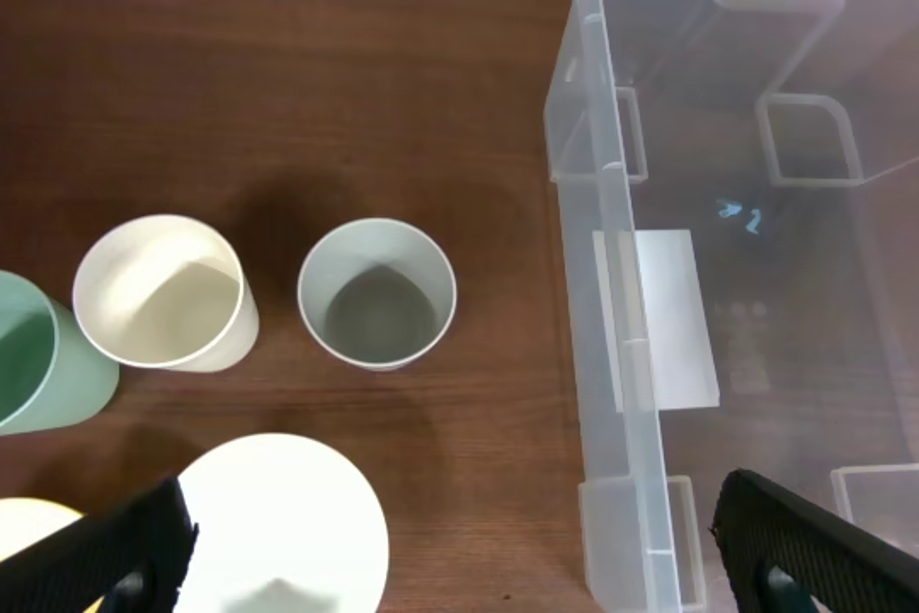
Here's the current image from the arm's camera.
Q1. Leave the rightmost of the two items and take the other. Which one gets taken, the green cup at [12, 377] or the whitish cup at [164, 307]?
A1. the green cup

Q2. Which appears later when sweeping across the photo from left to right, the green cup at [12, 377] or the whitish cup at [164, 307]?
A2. the whitish cup

